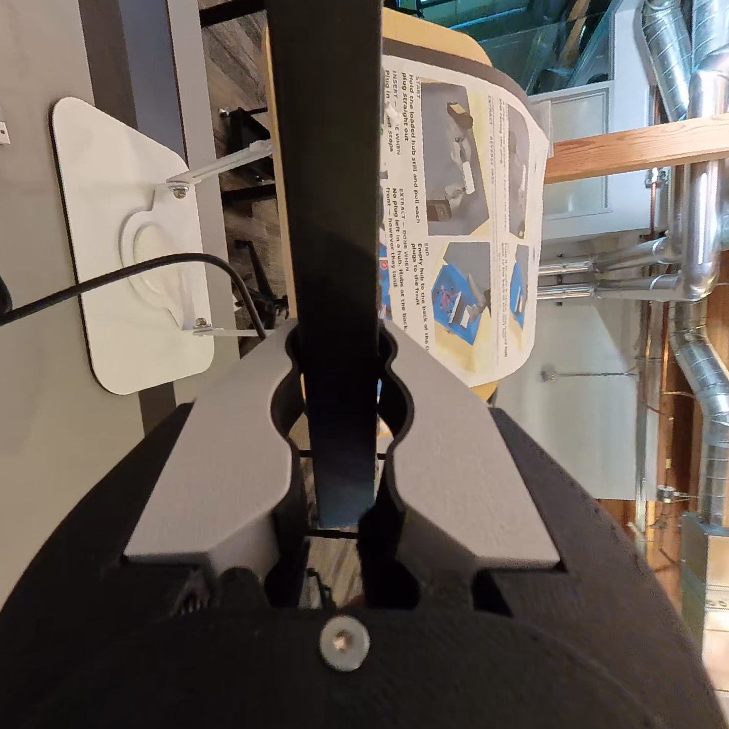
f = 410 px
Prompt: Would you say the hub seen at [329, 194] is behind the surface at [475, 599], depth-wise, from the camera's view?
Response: yes

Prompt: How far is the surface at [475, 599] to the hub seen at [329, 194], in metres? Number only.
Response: 0.081

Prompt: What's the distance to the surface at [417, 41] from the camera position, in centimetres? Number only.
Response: 33.6

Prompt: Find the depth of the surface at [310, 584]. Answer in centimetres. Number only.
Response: 302.2

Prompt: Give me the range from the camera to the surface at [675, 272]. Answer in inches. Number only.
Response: 120.3

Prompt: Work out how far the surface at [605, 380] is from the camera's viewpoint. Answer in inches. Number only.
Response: 169.1

